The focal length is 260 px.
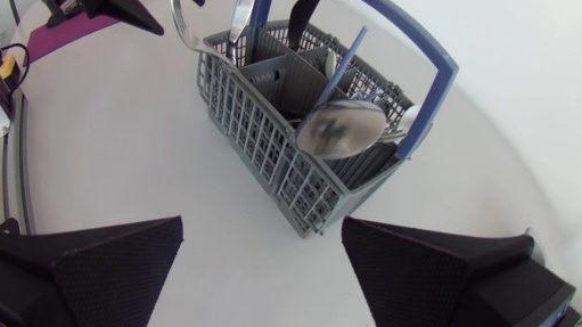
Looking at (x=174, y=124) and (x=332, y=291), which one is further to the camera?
(x=174, y=124)

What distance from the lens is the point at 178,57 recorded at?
398 millimetres

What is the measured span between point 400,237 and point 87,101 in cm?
43.6

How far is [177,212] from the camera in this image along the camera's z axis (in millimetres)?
255

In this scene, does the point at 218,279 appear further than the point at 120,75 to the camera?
No

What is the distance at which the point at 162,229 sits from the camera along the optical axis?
8.1 centimetres

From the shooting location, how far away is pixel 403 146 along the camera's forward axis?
22.1 centimetres

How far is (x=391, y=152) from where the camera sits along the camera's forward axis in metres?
0.236

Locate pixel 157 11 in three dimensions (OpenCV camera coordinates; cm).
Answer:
(-31.6, -37.1, 49.0)

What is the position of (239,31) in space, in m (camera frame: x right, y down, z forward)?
(-0.055, -0.150, 0.262)

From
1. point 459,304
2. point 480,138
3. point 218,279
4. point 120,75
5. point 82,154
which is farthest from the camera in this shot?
point 480,138

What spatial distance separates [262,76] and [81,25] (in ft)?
1.837

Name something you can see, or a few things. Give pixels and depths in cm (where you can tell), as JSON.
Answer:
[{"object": "spoon", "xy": [343, 127]}, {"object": "basket", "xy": [276, 136], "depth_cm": 23.0}]

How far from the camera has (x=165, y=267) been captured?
0.264 ft

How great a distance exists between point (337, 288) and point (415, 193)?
0.598 feet

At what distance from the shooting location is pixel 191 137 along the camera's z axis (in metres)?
0.313

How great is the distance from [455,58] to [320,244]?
616 mm

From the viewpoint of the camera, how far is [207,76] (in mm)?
274
